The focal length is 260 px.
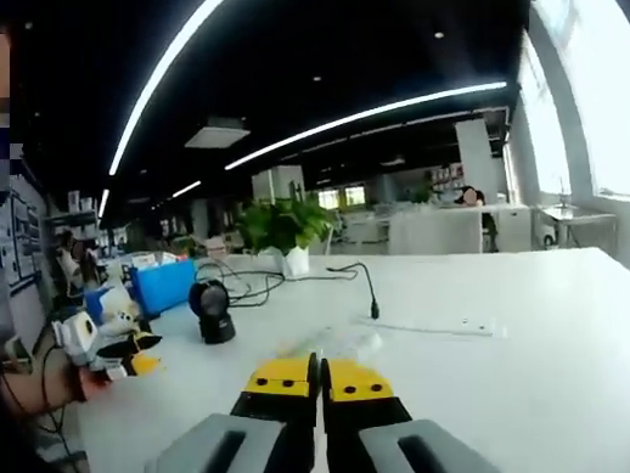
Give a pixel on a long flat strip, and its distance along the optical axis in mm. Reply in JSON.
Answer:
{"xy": [432, 326], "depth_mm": 439}

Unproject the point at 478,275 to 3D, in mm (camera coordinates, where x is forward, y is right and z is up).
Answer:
(641, 477, -118)

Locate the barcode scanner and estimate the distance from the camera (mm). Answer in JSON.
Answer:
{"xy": [215, 310], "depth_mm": 507}

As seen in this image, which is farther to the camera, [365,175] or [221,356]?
[365,175]

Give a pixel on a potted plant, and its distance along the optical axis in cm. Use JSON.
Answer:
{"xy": [280, 229], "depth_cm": 95.5}

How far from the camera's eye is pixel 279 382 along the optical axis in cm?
7.8

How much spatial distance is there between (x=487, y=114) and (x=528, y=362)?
5355 millimetres

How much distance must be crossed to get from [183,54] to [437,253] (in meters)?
2.94

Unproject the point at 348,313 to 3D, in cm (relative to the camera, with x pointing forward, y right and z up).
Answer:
(59.0, 7.8, -18.2)

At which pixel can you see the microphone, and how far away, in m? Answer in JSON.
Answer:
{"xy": [373, 304], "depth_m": 0.521}

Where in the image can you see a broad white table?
[560, 356]

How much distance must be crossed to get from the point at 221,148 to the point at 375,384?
5.38 m

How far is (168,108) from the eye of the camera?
2925 mm

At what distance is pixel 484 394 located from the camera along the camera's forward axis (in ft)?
0.74

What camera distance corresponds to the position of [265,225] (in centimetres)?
95.3

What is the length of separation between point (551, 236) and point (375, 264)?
1.78 metres

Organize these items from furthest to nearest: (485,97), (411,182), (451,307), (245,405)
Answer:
1. (411,182)
2. (485,97)
3. (451,307)
4. (245,405)

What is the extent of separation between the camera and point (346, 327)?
0.51 m

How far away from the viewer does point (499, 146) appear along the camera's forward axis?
14.738 feet

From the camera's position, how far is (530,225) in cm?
198.4

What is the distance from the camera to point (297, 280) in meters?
0.94

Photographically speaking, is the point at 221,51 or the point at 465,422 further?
the point at 221,51
